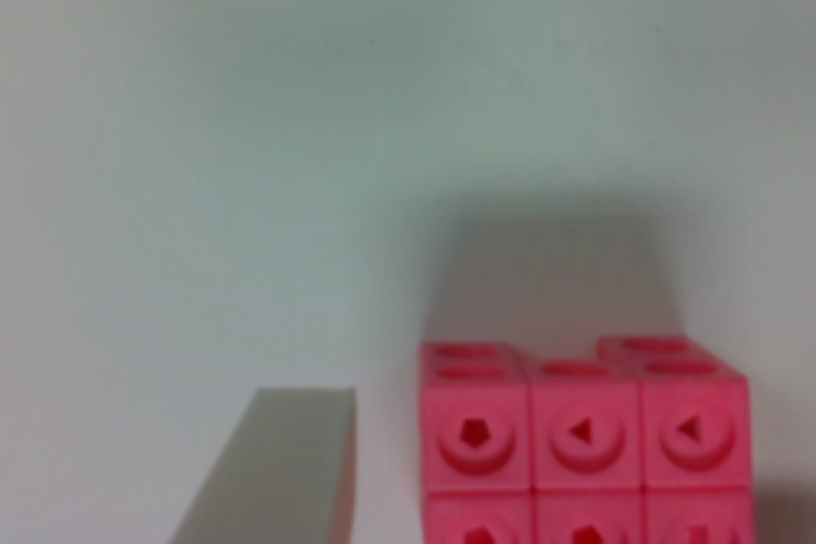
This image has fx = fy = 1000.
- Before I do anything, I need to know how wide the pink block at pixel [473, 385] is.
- 1.9 cm.
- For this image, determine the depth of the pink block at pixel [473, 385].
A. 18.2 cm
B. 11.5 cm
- A
